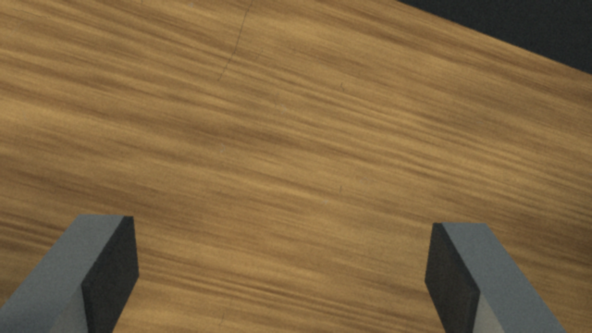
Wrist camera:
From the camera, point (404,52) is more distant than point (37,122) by 4.4 cm.
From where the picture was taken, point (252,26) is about 21.8 cm away.
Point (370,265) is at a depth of 21.2 cm.
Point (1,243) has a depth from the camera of 17.9 cm.
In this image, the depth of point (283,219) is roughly 20.6 cm.
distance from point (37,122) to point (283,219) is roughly 9.9 cm
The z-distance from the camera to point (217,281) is 19.5 cm.
